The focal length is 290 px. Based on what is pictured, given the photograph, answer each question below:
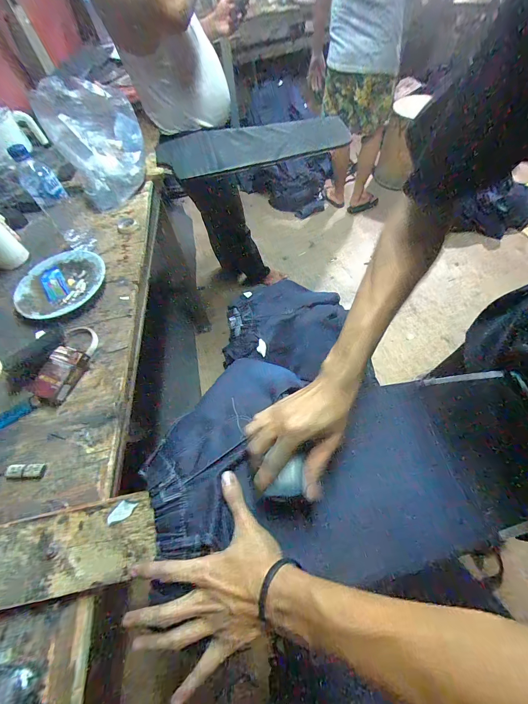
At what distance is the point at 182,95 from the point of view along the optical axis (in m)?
1.159

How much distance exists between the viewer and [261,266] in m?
1.865

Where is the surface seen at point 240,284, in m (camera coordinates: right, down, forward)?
(-0.151, -0.425, 1.839)

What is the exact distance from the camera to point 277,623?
0.265 m

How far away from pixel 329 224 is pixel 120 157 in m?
1.757

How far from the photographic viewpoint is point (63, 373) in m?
0.503

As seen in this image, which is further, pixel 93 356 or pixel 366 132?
pixel 366 132

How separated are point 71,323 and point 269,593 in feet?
1.892

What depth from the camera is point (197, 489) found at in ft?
1.189

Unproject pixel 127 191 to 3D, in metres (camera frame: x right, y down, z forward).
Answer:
(-0.383, -0.451, 0.817)

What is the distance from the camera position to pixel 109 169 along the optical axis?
0.762m

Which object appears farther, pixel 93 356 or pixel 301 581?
pixel 93 356

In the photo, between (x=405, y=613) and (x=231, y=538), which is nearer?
(x=405, y=613)

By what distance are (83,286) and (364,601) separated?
2.356 feet

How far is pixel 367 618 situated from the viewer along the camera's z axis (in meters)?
0.219

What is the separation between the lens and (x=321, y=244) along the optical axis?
2.123 m

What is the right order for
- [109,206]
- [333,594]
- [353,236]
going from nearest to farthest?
1. [333,594]
2. [109,206]
3. [353,236]

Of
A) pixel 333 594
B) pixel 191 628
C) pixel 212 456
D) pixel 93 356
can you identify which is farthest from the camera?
pixel 93 356

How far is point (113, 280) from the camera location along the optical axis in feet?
2.119

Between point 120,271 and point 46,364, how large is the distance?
260 millimetres

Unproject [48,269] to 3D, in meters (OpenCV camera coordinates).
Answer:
(-0.488, -0.188, 0.659)

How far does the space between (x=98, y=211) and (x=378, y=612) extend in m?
0.976

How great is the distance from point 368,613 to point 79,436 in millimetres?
453
